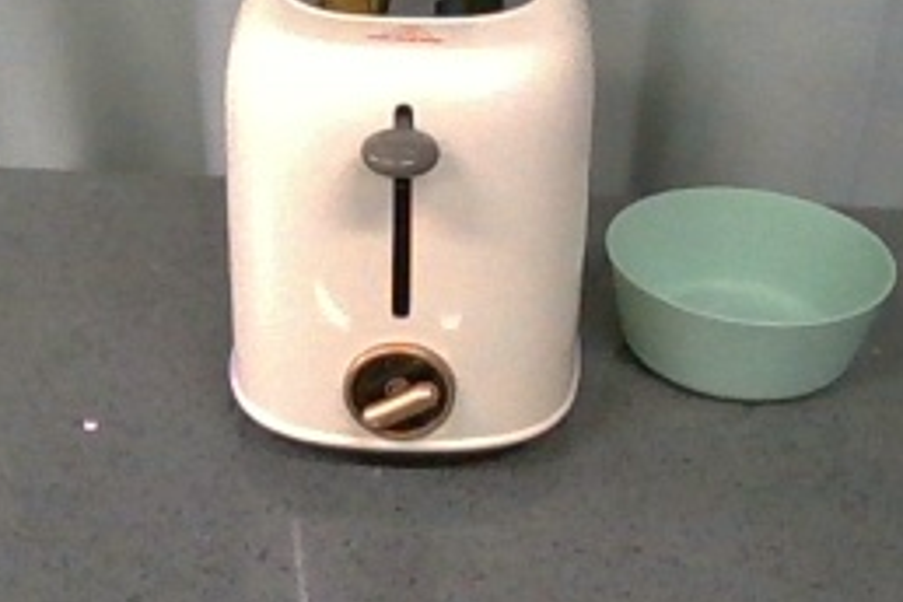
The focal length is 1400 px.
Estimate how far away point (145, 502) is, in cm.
51.5
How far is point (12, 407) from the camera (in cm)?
56.7
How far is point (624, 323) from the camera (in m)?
0.59
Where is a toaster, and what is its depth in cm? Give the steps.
Location: (411, 148)
Edge pixels: (229, 173), (586, 173)
Span in the image = 586 - 229 = 357 px
Physical span ≈ 12.2 cm
Depth = focal length * physical span / span in the image = 1400 * 12.2 / 357 = 47.8 cm
